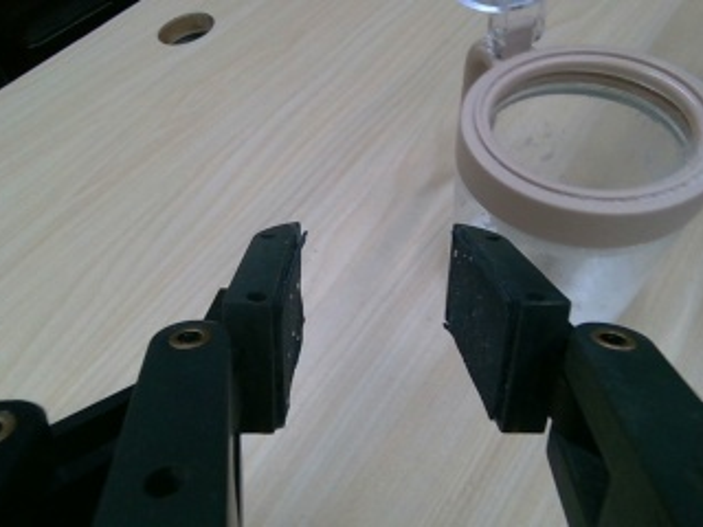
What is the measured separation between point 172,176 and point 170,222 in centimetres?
3.9

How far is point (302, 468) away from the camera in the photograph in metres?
0.190

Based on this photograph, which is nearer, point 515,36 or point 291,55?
point 515,36

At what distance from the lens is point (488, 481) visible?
18.0 cm

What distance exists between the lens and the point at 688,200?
13.3 centimetres

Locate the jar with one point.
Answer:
(596, 154)

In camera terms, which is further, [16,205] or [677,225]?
[16,205]

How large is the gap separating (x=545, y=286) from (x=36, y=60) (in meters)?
1.151

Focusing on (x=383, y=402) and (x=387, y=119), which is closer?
(x=383, y=402)

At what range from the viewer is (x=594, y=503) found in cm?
6.6

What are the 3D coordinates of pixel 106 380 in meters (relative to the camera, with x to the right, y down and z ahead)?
(-0.115, 0.055, 0.222)

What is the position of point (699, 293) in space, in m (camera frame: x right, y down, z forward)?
(0.155, 0.013, 0.212)

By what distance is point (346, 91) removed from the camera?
0.324 m

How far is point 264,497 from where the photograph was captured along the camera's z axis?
18.6cm

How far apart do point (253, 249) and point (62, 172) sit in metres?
0.281

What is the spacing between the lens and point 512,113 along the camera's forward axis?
0.575ft

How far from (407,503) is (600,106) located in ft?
0.535

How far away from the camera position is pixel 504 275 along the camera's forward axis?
86mm
